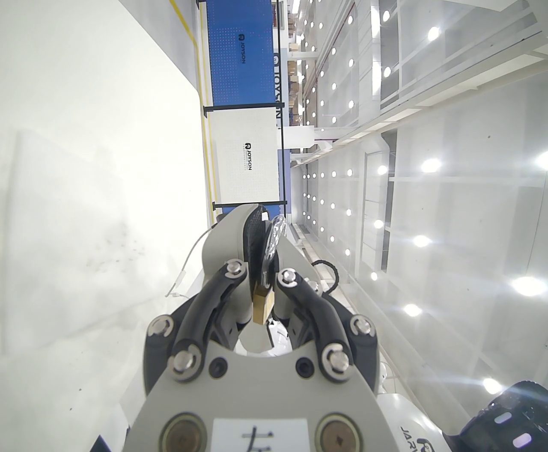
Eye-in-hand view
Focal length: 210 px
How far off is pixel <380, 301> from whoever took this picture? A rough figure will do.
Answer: 5.3 m
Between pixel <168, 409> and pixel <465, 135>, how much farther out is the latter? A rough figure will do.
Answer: 3.1 m
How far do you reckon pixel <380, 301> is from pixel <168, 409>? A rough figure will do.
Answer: 6.4 m
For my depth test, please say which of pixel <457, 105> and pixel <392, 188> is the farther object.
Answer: pixel <392, 188>
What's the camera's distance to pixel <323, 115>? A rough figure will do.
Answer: 6.5 m
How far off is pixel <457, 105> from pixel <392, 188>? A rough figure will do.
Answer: 2.1 m
